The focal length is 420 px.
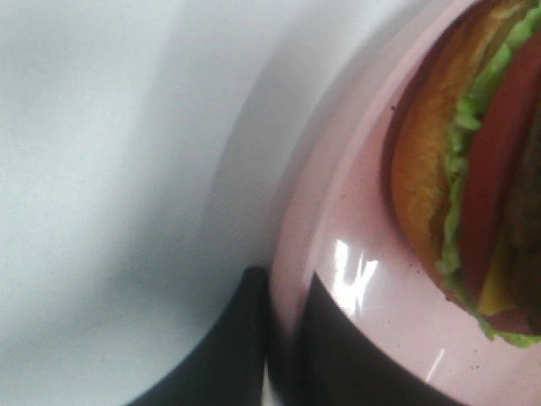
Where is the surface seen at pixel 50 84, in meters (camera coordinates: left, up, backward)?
(0.047, 0.022, -0.092)

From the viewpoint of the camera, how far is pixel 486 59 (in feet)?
0.346

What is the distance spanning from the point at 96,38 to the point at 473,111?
0.297 feet

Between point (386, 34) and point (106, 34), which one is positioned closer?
point (106, 34)

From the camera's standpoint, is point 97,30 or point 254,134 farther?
point 254,134

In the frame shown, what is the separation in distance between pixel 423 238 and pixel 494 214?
0.073 feet

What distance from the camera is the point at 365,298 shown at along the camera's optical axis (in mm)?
139

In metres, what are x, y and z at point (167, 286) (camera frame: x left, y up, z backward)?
(0.028, -0.027, -0.117)

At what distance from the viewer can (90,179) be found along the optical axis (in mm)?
100

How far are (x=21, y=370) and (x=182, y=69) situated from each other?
85 millimetres

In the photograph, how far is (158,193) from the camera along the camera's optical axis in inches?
4.25

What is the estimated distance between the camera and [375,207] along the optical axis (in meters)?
0.132

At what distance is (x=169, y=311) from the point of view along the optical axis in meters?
0.119

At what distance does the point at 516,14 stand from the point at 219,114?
77 millimetres

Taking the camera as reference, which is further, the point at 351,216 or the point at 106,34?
the point at 351,216

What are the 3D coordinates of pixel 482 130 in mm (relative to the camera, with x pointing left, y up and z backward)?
(-52, 14, -105)

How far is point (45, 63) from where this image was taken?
91 millimetres

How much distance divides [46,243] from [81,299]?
0.060 feet

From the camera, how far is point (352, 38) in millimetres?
119

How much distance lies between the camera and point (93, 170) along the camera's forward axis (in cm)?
10.0

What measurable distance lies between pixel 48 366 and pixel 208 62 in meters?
0.087
